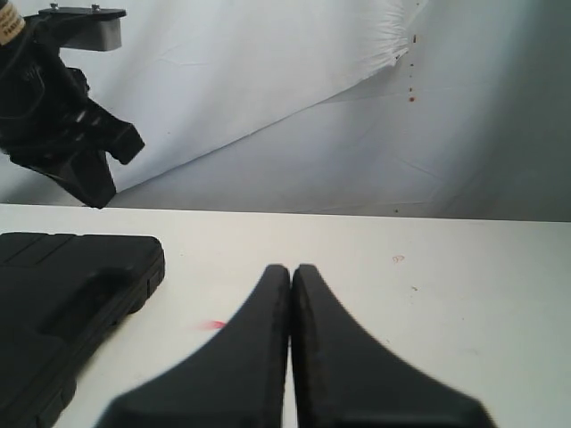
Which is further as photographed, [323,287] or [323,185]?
[323,185]

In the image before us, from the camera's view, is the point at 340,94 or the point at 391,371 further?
the point at 340,94

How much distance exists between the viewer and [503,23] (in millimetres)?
804

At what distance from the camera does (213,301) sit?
50.8 centimetres

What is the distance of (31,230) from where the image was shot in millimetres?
705

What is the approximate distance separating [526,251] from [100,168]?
1.755 ft

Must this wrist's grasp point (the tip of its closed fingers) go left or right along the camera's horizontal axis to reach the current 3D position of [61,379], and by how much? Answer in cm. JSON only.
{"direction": "left", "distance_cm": 17.1}

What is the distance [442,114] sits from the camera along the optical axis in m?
0.883

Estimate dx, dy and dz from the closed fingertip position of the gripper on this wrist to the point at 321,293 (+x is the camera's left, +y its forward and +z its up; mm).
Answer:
(-7, -22, 12)

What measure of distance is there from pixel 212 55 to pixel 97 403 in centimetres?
68.8

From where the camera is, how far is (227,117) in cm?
94.4

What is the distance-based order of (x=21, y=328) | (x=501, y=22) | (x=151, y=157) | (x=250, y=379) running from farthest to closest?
(x=151, y=157) > (x=501, y=22) > (x=21, y=328) > (x=250, y=379)

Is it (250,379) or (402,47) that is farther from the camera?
(402,47)

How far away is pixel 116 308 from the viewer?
0.435m

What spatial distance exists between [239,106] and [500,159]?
548mm

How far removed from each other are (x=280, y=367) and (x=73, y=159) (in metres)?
0.325

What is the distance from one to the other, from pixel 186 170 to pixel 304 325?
0.973 meters

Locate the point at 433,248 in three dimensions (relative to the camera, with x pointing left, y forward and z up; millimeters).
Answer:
(-205, 610, -73)

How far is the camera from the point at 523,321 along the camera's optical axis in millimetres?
460

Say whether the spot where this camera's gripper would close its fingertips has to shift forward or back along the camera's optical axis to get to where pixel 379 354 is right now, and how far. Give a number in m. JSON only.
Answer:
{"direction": "back", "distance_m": 0.047}

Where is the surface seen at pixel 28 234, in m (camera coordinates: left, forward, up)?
(0.326, 0.566, -0.049)

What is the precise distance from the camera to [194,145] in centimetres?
98.6

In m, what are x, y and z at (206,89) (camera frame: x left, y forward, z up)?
(0.164, 0.922, 0.222)

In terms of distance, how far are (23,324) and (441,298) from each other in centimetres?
42.1

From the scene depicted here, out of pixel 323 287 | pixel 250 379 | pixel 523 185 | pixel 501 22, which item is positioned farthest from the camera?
pixel 523 185

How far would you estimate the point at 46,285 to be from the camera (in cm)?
44.7

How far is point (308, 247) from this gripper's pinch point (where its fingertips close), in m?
0.505
